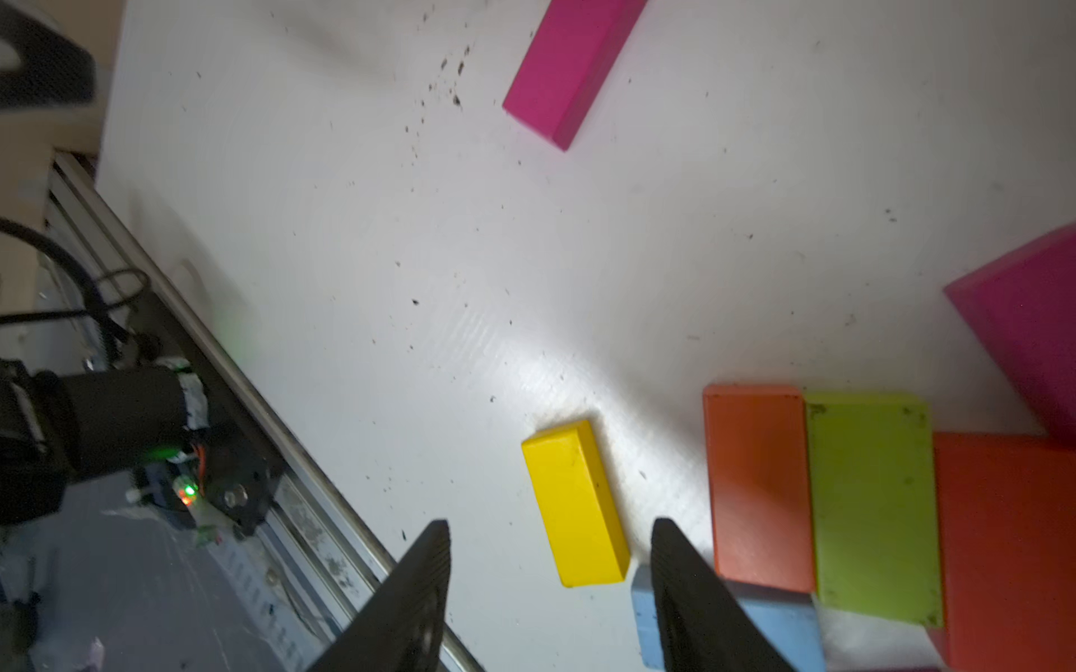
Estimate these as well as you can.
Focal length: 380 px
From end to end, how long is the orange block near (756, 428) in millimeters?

About 62 millimetres

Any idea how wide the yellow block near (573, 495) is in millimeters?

About 29 millimetres

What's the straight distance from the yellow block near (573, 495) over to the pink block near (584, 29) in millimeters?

About 166 millimetres

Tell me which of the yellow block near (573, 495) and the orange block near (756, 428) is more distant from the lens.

The yellow block

